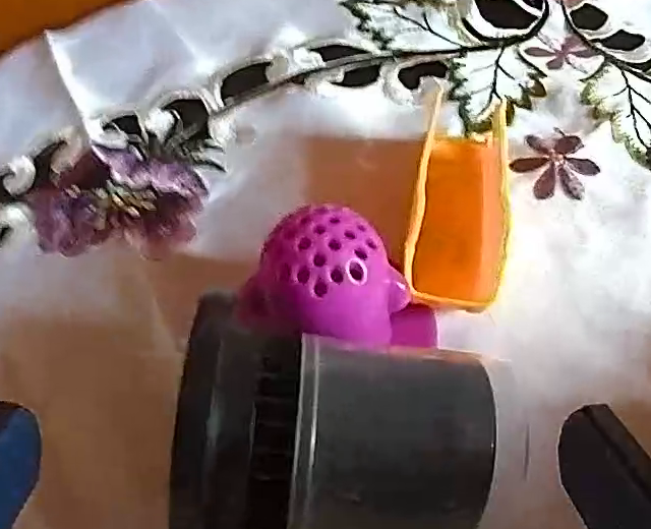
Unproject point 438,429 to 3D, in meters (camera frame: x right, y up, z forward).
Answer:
(0.020, -0.029, 0.105)

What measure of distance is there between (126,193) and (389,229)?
85mm

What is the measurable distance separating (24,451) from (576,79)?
0.211m

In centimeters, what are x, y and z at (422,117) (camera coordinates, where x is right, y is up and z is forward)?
(3.3, 5.0, 20.7)

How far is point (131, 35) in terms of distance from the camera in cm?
24.9

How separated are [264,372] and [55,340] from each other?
90mm

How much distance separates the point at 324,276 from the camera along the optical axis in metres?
0.129

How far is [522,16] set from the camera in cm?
23.6

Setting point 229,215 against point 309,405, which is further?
point 229,215

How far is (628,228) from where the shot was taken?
17.7cm

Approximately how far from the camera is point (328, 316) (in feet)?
0.432

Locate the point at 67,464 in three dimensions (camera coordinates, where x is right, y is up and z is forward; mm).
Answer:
(-65, -52, 145)

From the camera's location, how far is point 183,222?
18.8cm

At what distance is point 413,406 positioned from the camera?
0.107 metres

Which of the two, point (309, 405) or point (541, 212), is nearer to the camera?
point (309, 405)

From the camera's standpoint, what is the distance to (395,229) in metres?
0.182

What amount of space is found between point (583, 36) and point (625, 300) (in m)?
0.123

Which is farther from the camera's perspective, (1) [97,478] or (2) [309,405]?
(1) [97,478]

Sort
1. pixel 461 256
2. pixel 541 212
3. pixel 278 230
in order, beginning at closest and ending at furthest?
1. pixel 278 230
2. pixel 461 256
3. pixel 541 212

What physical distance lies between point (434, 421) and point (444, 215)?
0.069m

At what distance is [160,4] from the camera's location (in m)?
0.262

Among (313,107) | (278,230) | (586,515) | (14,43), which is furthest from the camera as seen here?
(14,43)
